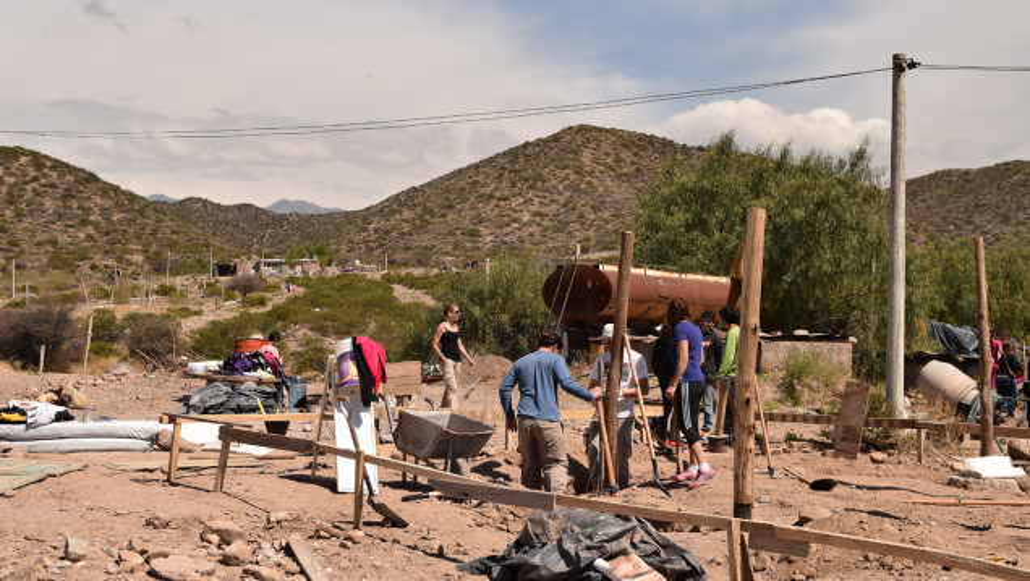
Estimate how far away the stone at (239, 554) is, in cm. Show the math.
Opposite edges: (222, 553), (253, 553)
Physical size ~ 20.4 cm
Apparent size = 253 - 222 = 31 px
Focal length ~ 930 px
Depth = focal length * physical size / apparent size = 930 * 20.4 / 31 = 612.0 cm
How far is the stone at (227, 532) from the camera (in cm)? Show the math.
Opposite edges: (204, 523), (244, 539)
Physical size ~ 30.2 cm
Apparent size = sqrt((244 - 204)**2 + (539 - 523)**2) = 43 px
Depth = focal length * physical size / apparent size = 930 * 30.2 / 43 = 653.2 cm
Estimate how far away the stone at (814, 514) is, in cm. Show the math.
Opposite edges: (797, 521), (831, 511)
Physical size ~ 29.5 cm
Apparent size = sqrt((831 - 797)**2 + (521 - 511)**2) = 35 px
Depth = focal length * physical size / apparent size = 930 * 29.5 / 35 = 783.9 cm
